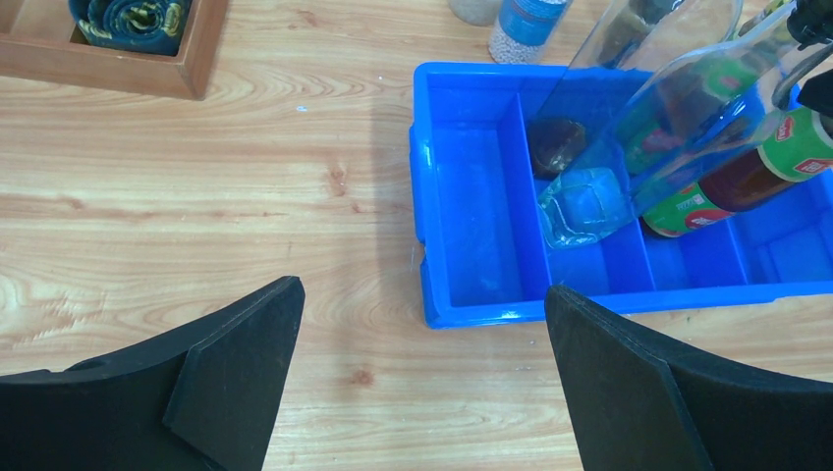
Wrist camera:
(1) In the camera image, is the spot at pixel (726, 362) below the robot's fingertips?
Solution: Yes.
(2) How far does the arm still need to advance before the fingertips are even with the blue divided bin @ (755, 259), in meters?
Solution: 0.170m.
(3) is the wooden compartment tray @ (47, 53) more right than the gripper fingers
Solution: No.
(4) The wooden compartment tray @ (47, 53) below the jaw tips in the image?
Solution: No.
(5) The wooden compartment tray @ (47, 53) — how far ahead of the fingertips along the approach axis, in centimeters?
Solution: 23.9cm.
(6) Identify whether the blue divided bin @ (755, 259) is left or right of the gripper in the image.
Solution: Right.
